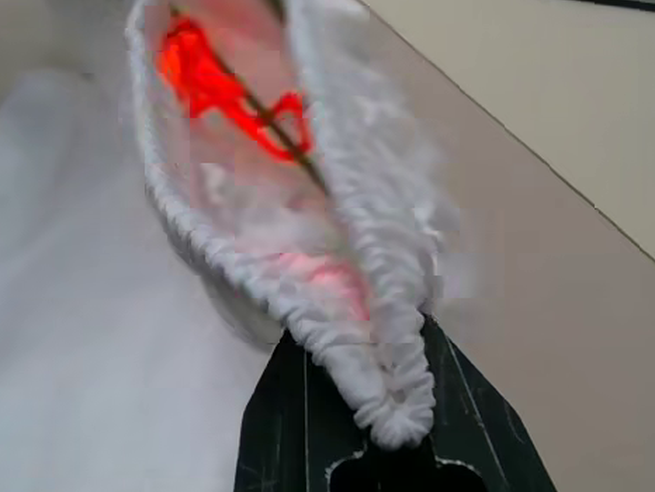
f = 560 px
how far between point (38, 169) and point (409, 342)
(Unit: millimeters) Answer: Estimated: 227 millimeters.
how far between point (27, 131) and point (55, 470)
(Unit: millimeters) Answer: Estimated: 179 millimeters.
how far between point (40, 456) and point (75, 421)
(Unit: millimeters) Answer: Estimated: 16 millimeters.
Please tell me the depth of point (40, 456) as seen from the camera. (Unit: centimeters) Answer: Point (40, 456) sits about 18.1 centimeters away.
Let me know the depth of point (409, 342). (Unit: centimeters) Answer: It's roughly 6.6 centimeters from the lens.
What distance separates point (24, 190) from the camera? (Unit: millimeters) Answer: Roughly 234 millimeters.
